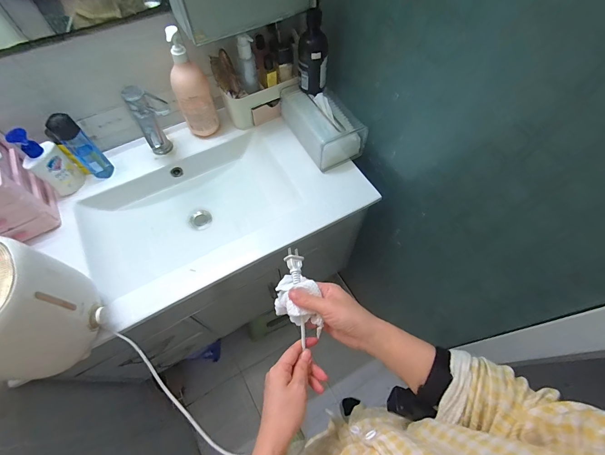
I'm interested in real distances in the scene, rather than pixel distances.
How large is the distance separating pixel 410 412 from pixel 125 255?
2.168 ft

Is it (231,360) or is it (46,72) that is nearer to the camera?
(46,72)

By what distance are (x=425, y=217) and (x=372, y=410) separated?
1.299 feet

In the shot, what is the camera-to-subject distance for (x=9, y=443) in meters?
0.485

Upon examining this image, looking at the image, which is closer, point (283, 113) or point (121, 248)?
point (121, 248)

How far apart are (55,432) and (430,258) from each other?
865 mm

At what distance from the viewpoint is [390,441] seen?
316 mm

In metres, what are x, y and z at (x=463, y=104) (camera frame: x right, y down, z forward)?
(0.242, -0.184, 0.453)

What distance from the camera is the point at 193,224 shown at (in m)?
0.806

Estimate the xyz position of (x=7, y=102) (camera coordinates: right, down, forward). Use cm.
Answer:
(-58.3, -24.6, 59.6)

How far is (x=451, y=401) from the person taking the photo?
344mm

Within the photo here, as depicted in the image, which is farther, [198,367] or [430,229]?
[198,367]

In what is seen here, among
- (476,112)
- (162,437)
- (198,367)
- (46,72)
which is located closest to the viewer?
(476,112)

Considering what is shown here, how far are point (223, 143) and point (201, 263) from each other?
1.058 feet

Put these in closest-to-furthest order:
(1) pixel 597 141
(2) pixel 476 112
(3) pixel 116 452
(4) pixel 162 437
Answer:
(1) pixel 597 141 → (2) pixel 476 112 → (3) pixel 116 452 → (4) pixel 162 437

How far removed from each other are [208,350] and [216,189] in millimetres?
806

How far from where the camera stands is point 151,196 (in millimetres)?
768

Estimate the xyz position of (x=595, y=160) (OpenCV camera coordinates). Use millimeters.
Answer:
(325, -74, 335)

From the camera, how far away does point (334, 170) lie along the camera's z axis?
75.9cm

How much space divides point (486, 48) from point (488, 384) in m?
0.405

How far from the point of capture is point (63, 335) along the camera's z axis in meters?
0.470

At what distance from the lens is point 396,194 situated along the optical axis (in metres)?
0.723

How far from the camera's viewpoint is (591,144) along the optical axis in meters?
0.332
